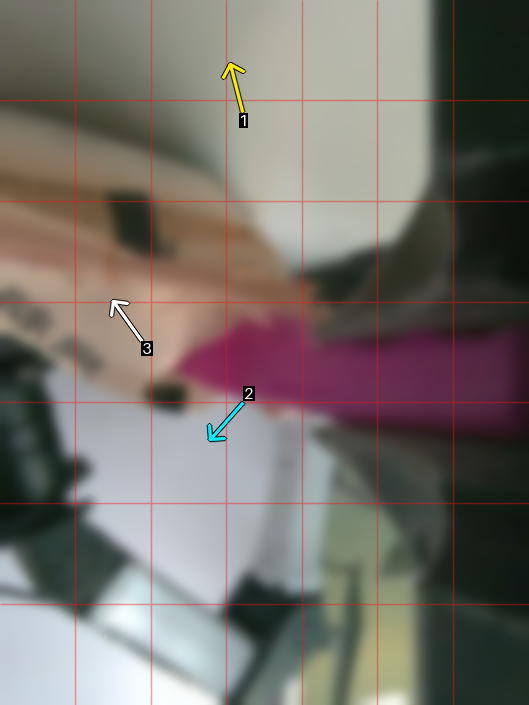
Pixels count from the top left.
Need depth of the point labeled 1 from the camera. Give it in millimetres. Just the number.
249

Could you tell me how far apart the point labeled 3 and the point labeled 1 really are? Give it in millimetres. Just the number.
145

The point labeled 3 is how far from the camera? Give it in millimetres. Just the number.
182

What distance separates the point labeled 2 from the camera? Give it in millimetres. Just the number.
820

